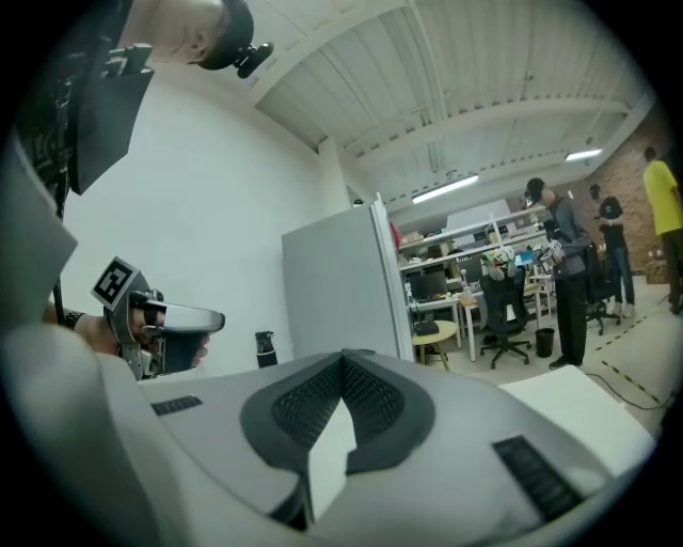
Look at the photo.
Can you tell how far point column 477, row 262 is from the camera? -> around 205 centimetres
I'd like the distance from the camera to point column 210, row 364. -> around 51 centimetres
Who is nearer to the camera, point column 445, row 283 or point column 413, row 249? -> point column 445, row 283
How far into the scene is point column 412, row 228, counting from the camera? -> around 375 centimetres
